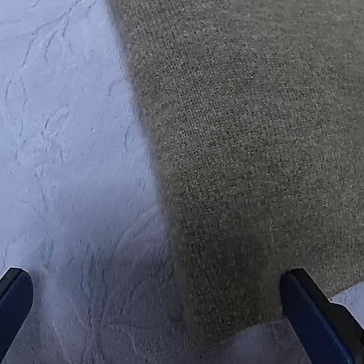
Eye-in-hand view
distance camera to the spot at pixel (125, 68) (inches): 5
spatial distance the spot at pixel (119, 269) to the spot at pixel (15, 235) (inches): 2
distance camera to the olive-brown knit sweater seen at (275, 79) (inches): 6
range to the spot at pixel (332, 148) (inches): 5
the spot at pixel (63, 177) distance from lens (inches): 5
